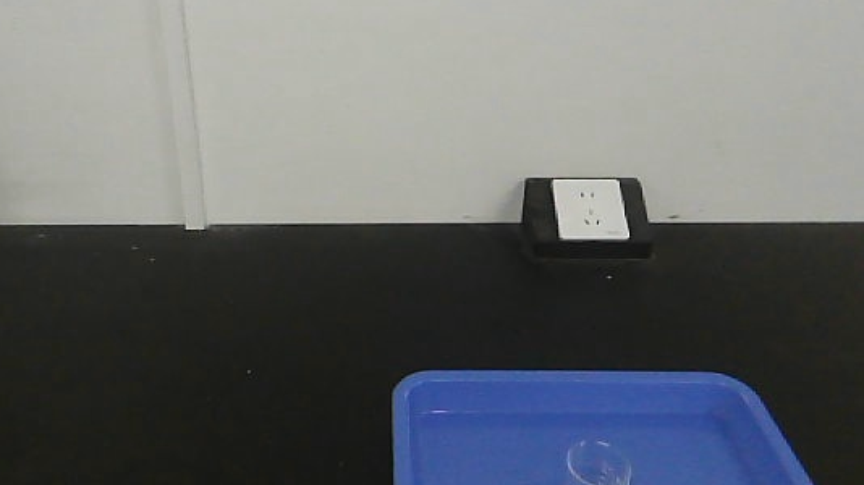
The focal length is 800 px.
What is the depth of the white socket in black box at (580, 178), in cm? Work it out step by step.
Opposite edges: (525, 178), (635, 177)
True size ≈ 14.3 cm
Apparent size = √((635 - 525)² + (178 - 177)²) = 110 px
Depth = focal length × true size / apparent size = 800 × 14.3 / 110 = 104.0 cm
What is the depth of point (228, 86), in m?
0.98
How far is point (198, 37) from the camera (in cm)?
95.6
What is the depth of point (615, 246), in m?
0.98
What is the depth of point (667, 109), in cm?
100.8
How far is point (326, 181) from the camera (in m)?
1.05
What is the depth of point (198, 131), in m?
1.00
